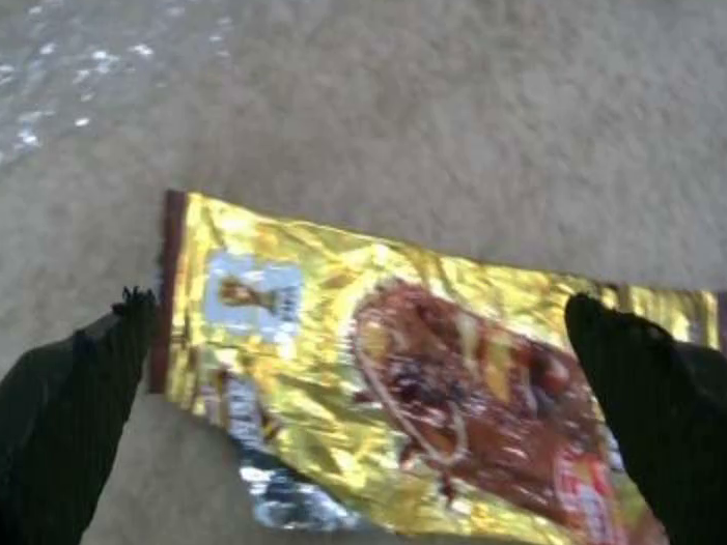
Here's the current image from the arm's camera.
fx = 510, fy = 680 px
**The spot at [521, 50] and the gold wrapper at [436, 416]: which one is nearer to the camera? Answer in a sentence.**
Checking the spot at [521, 50] against the gold wrapper at [436, 416], the one with less depth is the gold wrapper at [436, 416].

**Okay, the spot at [24, 180] versus the spot at [718, 94]: which one's closer to the camera? Answer in a sentence.**
From the camera's viewpoint, the closer of the spot at [24, 180] and the spot at [718, 94] is the spot at [24, 180].

**Tell me how much more distant the spot at [719, 2] is than the spot at [222, 12]. [metres] Answer in a sentence.**
The depth of the spot at [719, 2] exceeds that of the spot at [222, 12] by 0.067 metres.

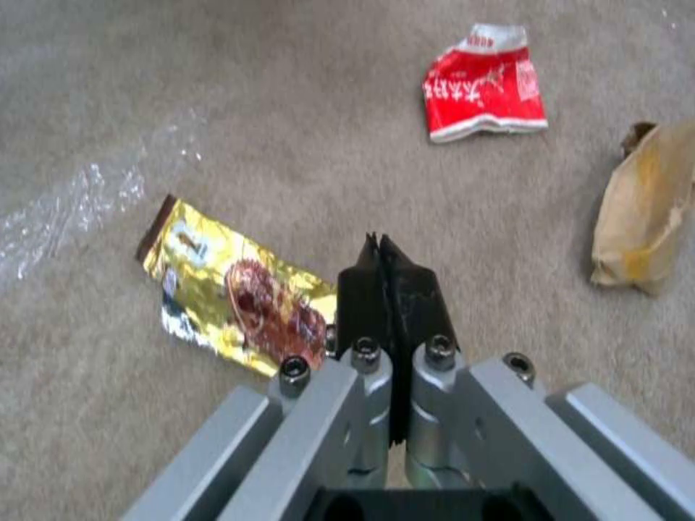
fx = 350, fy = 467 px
**The red-and-white packet at [483, 83] and the spot at [469, 305]: which one is nearer to the camera? Answer in a sentence.**
Checking the red-and-white packet at [483, 83] against the spot at [469, 305], the one with less depth is the spot at [469, 305].

**Okay, the tan paper wrapper at [644, 209] versus the spot at [318, 404]: which one's closer to the camera? Answer in a sentence.**
From the camera's viewpoint, the closer of the tan paper wrapper at [644, 209] and the spot at [318, 404] is the spot at [318, 404].

